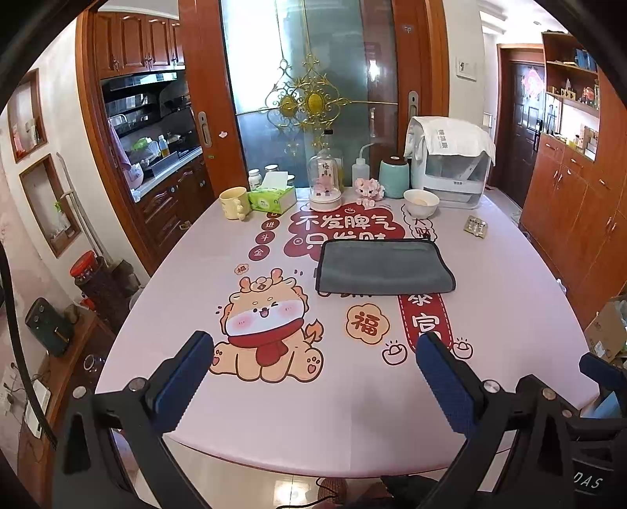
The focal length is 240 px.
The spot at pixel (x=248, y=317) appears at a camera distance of 465 mm.
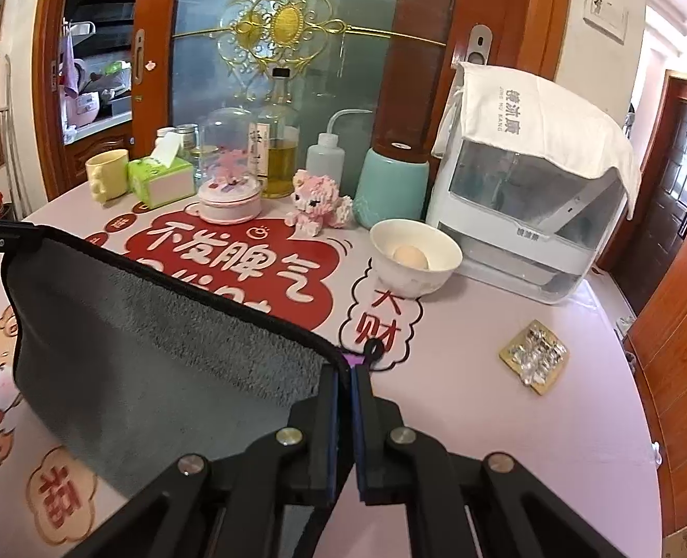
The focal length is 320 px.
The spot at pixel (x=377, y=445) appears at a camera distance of 74 mm.
